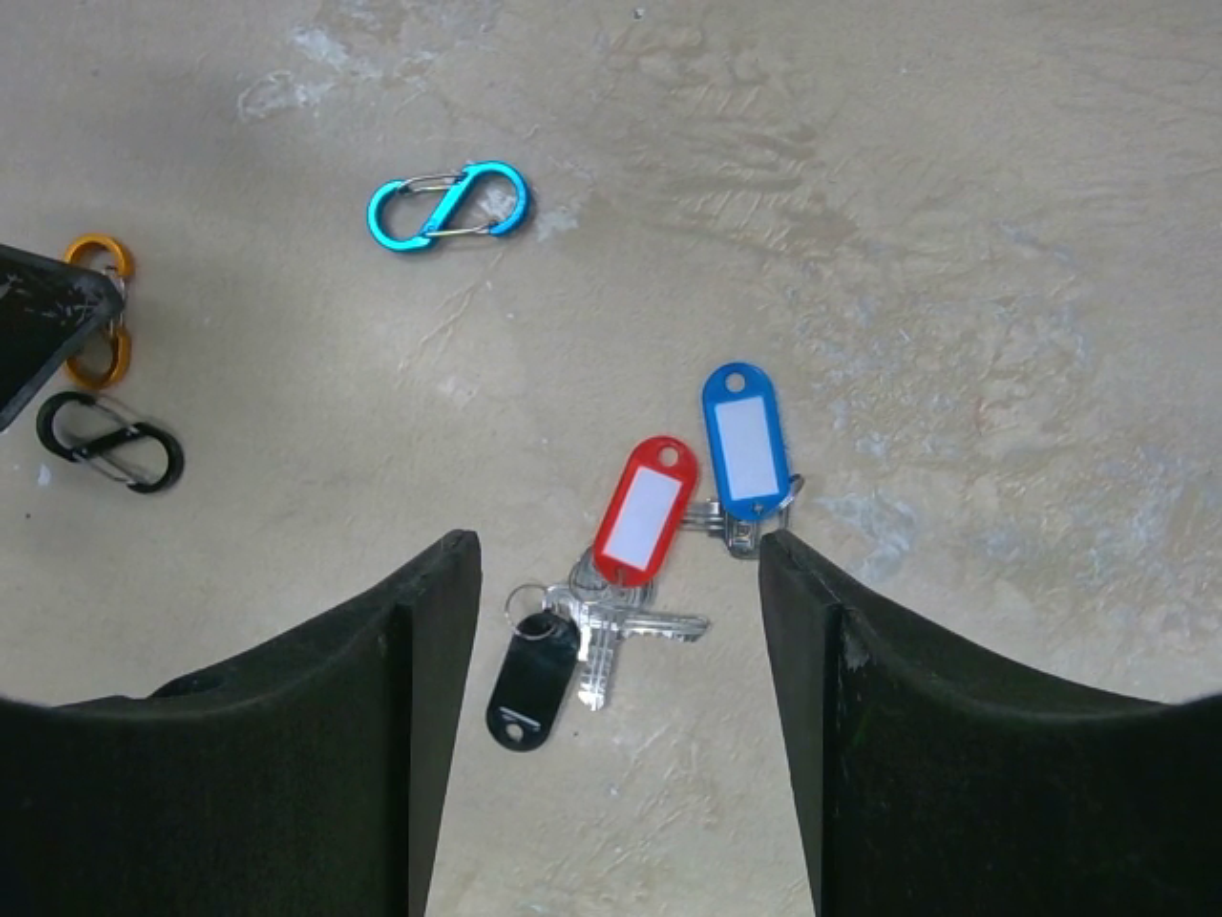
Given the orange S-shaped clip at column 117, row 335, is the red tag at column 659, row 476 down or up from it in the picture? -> down
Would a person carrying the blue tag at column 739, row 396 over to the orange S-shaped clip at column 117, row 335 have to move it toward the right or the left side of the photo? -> left
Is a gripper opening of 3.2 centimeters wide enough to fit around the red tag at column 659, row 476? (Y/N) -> Y
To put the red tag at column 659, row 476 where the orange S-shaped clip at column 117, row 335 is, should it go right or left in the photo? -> left
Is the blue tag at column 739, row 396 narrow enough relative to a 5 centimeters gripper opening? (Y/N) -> Y
